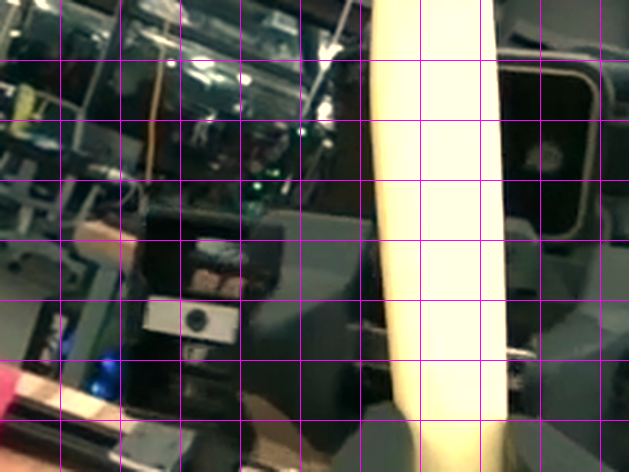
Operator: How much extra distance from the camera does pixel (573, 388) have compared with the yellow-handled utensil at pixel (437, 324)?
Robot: around 31 millimeters
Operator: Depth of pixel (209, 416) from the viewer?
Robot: around 225 millimeters
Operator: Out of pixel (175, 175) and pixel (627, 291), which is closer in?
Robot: pixel (627, 291)
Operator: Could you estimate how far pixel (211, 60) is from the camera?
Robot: around 4423 millimeters
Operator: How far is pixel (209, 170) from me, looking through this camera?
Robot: around 4348 millimeters
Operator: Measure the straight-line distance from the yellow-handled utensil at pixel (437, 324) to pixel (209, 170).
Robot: around 4297 millimeters
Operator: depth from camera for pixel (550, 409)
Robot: around 123 millimeters
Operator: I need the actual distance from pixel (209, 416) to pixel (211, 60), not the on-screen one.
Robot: around 4330 millimeters
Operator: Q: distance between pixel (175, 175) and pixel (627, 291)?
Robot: around 4249 millimeters
